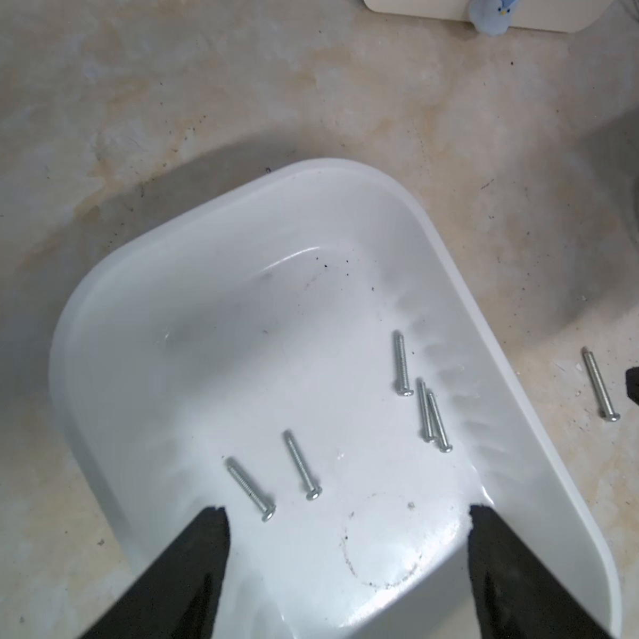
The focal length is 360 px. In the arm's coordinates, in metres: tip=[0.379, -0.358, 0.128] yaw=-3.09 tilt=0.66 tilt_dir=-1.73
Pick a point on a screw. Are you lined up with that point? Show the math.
Screw: at (265, 504)
Spot straight below the gripper: (327, 451)
Error right in the picture ≈ -0.032 m
Error up in the picture ≈ -0.024 m
Picture right, in the arm's axes = (cos(yaw), sin(yaw)) = (cos(-3.09), sin(-3.09)) = (-0.999, -0.052)
Picture up, in the arm's axes = (-sin(yaw), cos(yaw)) = (0.052, -0.999)
Move = error right · picture right + error up · picture up = -0.032 · (-0.999, -0.052) + (-0.024) · (0.052, -0.999) = (0.031, 0.026) m
Goal = tip + move = (0.379, -0.358) + (0.031, 0.026) = (0.410, -0.332) m
Length of the move = √(0.031² + 0.026²) = 0.040 m
Lined up (within 0.02 m)? 0.040 ≥ 0.02, so no
